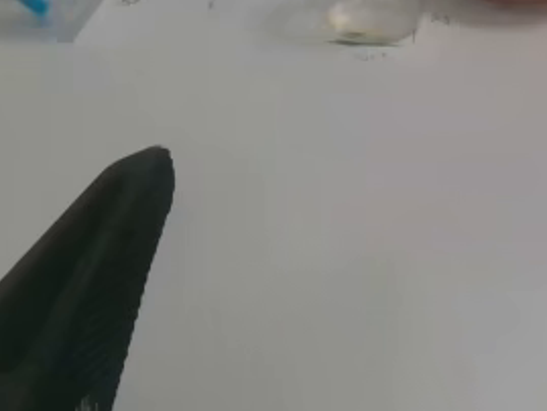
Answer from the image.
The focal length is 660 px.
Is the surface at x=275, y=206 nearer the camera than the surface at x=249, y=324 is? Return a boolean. false
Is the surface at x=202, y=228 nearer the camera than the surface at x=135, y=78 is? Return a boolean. true
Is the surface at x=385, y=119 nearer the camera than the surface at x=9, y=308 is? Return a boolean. false
